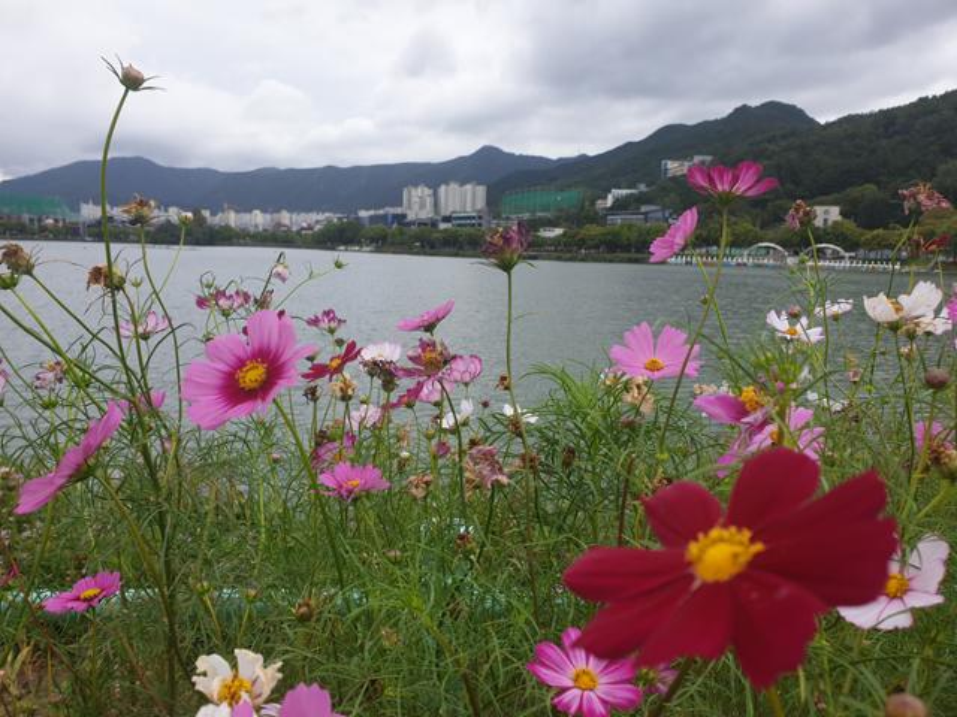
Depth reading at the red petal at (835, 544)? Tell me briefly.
Roughly 19.7cm from the viewpoint.
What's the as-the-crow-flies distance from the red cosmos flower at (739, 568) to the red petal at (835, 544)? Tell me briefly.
Close to 2.3cm.
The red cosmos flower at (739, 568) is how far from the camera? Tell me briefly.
Approximately 20.8cm.
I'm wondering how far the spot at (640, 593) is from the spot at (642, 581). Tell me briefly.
Roughly 0.4cm in a straight line.
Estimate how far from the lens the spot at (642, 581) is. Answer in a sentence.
It's roughly 21.4cm from the lens.
